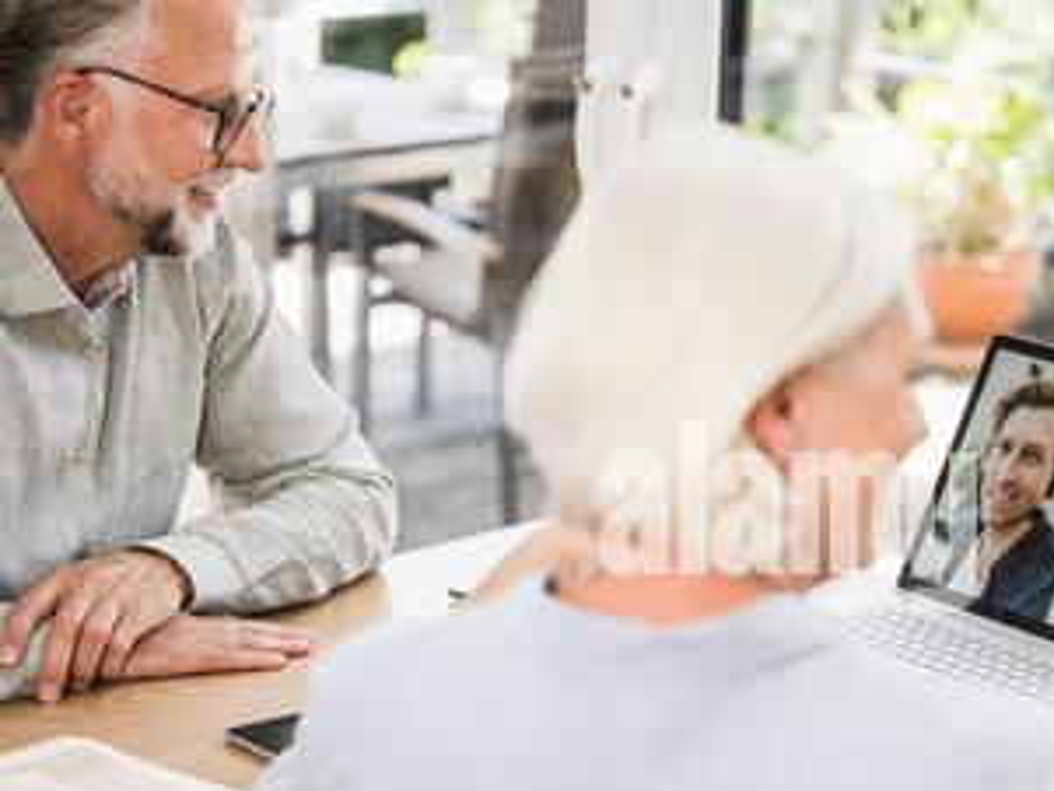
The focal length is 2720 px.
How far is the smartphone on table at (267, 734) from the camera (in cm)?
202.4
